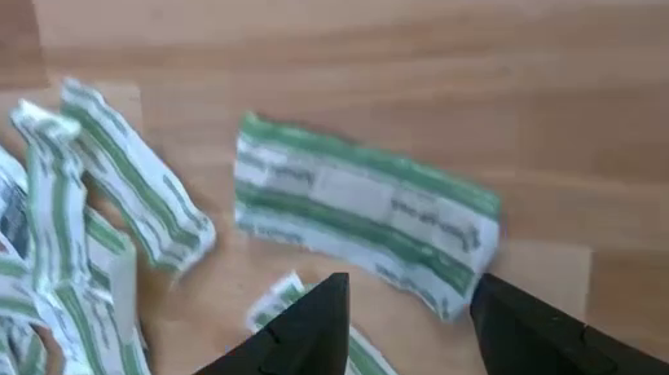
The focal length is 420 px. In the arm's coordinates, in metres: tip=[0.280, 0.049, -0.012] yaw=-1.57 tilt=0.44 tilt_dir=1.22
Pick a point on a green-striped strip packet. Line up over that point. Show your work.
Green-striped strip packet: pixel (337, 197)
Going straight down, the gripper lands at: (420, 284)
Offset right in the image ≈ -0.024 m
Offset up in the image ≈ 0.022 m
Image right, in the arm's axes = (cos(yaw), sin(yaw)) = (cos(-1.57), sin(-1.57)) = (0.001, -1.000)
Image up, in the arm's axes = (-sin(yaw), cos(yaw)) = (1.000, 0.001)
Move = offset right * image right + offset up * image up = -0.024 * (0.001, -1.000) + 0.022 * (1.000, 0.001) = (0.022, 0.024) m
Goal = tip + move = (0.280, 0.049) + (0.022, 0.024) = (0.302, 0.073) m
Distance to move = sqrt(0.022^2 + 0.024^2) = 0.033 m
Lined up before the move (within 0.02 m)? 0.033 >= 0.02, so no
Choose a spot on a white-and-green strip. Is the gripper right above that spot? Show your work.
White-and-green strip: pixel (172, 229)
Going straight down, the gripper lands at: (420, 284)
Offset right in the image ≈ -0.085 m
Offset up in the image ≈ 0.007 m
Image right, in the arm's axes = (cos(yaw), sin(yaw)) = (cos(-1.57), sin(-1.57)) = (0.001, -1.000)
Image up, in the arm's axes = (-sin(yaw), cos(yaw)) = (1.000, 0.001)
Move = offset right * image right + offset up * image up = -0.085 * (0.001, -1.000) + 0.007 * (1.000, 0.001) = (0.007, 0.085) m
Goal = tip + move = (0.280, 0.049) + (0.007, 0.085) = (0.287, 0.134) m
Distance to move = sqrt(0.007^2 + 0.085^2) = 0.085 m
Lined up (within 0.02 m)? 0.085 >= 0.02, so no
